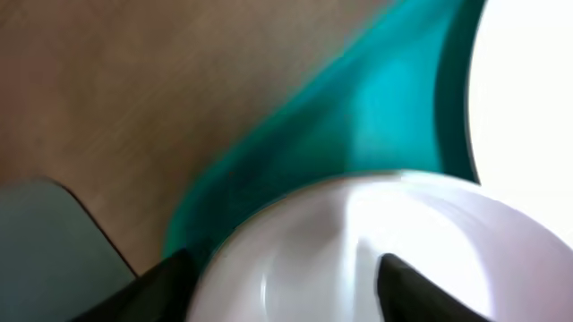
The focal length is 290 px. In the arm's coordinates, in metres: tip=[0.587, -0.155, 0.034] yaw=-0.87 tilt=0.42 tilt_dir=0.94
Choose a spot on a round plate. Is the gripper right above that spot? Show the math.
Round plate: at (291, 271)
Spot straight below the gripper: (287, 254)
Error right in the picture ≈ 0.001 m
Error up in the picture ≈ -0.006 m
Picture right, in the arm's axes = (cos(yaw), sin(yaw)) = (cos(-0.87), sin(-0.87)) = (0.645, -0.764)
Picture up, in the arm's axes = (-sin(yaw), cos(yaw)) = (0.764, 0.645)
Move = error right · picture right + error up · picture up = 0.001 · (0.645, -0.764) + (-0.006) · (0.764, 0.645) = (-0.004, -0.005) m
Target = tip + move = (0.587, -0.155) + (-0.004, -0.005) = (0.583, -0.160) m
Length of the move = √((-0.004)² + (-0.005)²) = 0.006 m
Lined up (within 0.02 m)? 0.006 < 0.02, so yes
